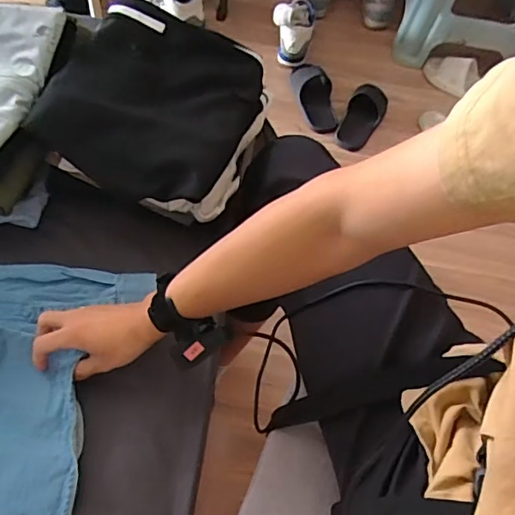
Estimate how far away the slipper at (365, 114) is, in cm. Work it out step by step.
Opposite edges: (377, 86), (345, 150)
Real size parallel to the image plane ≈ 20.2 cm
Size in pixels = sqrt((377 - 345)^2 + (150 - 86)^2) = 72 px
Focal length ≈ 510 px
Distance from the camera = focal length * real size / size in pixels = 510 * 20.2 / 72 = 143.1 cm
